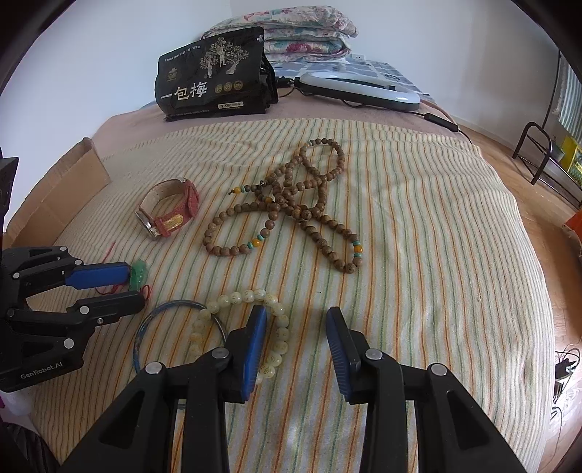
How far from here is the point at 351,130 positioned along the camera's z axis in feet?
0.787

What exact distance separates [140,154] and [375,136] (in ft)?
1.095

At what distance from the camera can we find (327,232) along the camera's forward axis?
0.510 feet

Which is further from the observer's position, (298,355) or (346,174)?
(346,174)

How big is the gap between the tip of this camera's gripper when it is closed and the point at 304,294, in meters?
0.013

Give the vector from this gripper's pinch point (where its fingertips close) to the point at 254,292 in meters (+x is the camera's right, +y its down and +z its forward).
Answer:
(-0.025, -0.012, 0.004)

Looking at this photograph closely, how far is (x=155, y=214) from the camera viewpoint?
17.8 centimetres

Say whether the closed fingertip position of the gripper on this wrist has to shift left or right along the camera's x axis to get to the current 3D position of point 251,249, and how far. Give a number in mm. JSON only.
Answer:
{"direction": "left", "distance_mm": 29}

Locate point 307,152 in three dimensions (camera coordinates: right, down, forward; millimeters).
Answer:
(15, -101, 211)

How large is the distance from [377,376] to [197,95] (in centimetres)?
43.5

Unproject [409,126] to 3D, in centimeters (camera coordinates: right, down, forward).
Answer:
(17.9, -19.4, 26.8)

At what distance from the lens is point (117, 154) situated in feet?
0.937

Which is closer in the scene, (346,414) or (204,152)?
(346,414)

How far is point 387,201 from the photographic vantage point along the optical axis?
0.170 meters

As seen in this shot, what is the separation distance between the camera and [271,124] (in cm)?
26.0

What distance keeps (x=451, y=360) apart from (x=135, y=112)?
32.59 inches

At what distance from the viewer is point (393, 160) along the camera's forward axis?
20.2 centimetres

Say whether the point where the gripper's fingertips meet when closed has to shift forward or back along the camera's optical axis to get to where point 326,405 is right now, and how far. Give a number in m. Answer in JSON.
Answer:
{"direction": "back", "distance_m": 0.034}

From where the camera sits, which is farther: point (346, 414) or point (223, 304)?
point (223, 304)

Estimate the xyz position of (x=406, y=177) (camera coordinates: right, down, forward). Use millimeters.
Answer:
(109, -72, 187)

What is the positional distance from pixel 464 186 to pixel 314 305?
0.672 ft

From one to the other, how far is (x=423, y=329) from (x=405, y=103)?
371mm

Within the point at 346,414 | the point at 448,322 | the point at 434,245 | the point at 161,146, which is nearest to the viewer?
the point at 346,414

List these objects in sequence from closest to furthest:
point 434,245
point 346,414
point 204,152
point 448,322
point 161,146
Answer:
point 346,414, point 448,322, point 434,245, point 204,152, point 161,146

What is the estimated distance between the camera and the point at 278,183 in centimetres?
18.1

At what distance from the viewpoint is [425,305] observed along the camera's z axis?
0.400 feet
